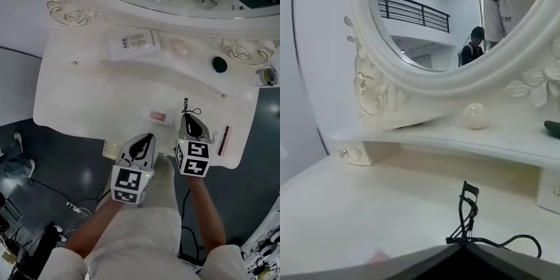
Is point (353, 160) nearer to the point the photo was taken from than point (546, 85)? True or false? False.
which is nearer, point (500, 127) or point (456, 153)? Point (500, 127).
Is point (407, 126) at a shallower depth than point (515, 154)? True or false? False.
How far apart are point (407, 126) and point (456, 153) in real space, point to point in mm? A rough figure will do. 126 mm.
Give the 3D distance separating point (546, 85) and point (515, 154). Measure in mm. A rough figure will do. 142 mm.
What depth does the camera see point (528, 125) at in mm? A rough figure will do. 213 mm.
